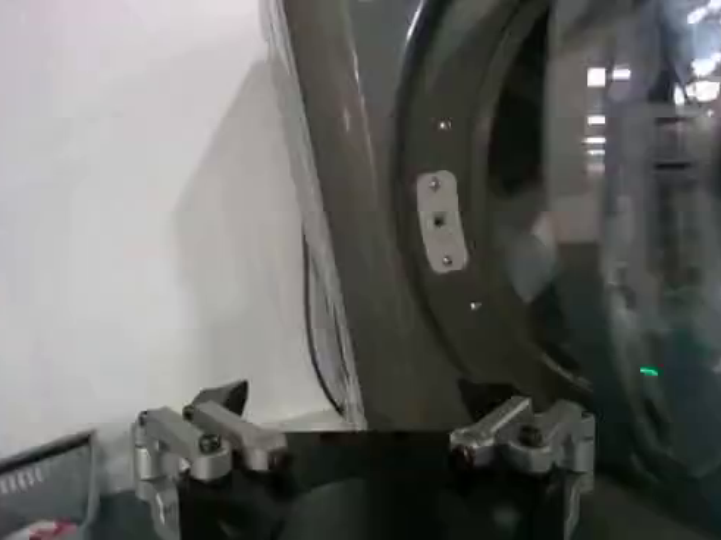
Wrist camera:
The spot at pixel [394, 31] has a depth from the camera of 379 mm.
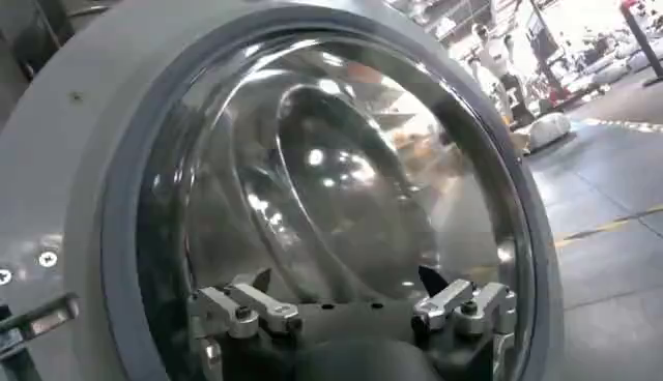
The spot at pixel [592, 174] has a depth from the camera of 2067 mm.
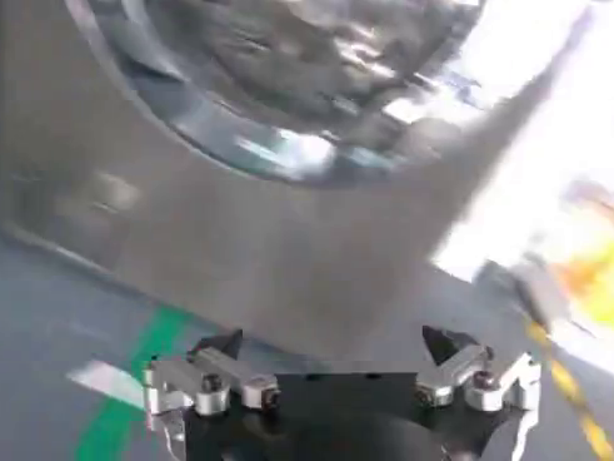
The spot at pixel [308, 253] has a depth from the camera of 650 mm.
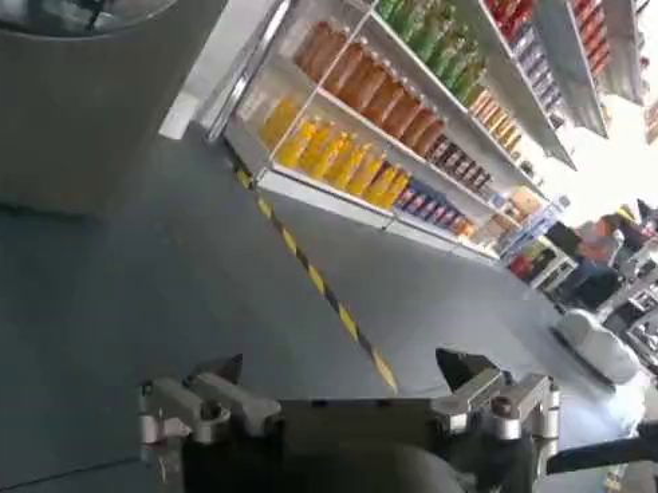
The spot at pixel [373, 55] has a depth from the camera of 1832 mm.
